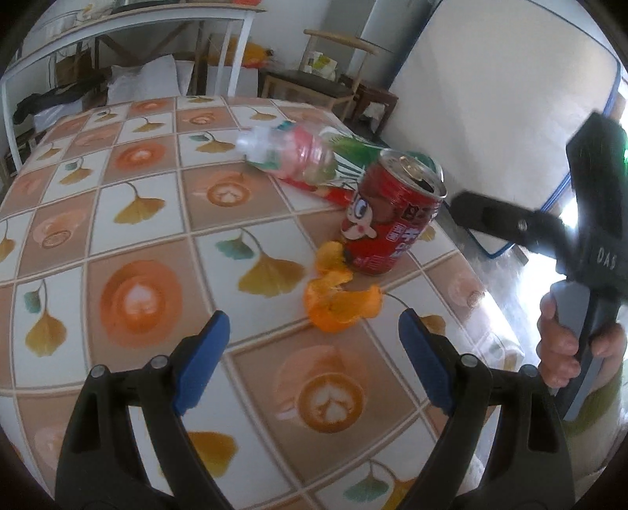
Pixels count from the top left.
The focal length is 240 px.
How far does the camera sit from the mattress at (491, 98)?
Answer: 95.7 centimetres, roughly.
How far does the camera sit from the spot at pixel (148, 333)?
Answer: 11.8 centimetres, roughly.
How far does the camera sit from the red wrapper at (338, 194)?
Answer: 26.0 centimetres, roughly.
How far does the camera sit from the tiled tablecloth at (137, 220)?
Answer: 16.6 centimetres, roughly.
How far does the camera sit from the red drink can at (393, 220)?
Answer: 15.7 centimetres, roughly.
